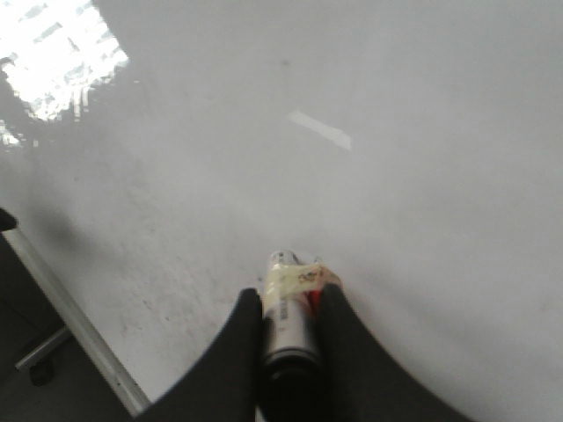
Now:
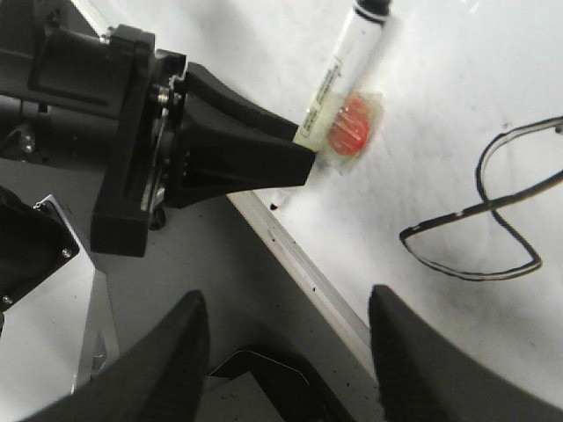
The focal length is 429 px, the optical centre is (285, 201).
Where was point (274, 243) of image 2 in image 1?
[119, 387]
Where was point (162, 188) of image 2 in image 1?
moved
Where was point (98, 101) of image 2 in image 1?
moved
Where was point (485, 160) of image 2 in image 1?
hidden
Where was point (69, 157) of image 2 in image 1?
moved
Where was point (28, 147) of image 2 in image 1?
moved
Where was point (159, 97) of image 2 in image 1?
moved
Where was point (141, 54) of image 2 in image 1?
moved
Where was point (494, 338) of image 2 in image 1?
out of view
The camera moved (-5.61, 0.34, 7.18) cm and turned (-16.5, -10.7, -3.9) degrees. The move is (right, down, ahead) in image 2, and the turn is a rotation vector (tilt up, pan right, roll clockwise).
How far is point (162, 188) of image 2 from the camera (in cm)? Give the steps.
In image 1: it moved, so can't triangulate
Estimated depth: about 20.7 cm
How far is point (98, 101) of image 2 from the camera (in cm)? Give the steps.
In image 1: it moved, so can't triangulate
Estimated depth: about 18.3 cm
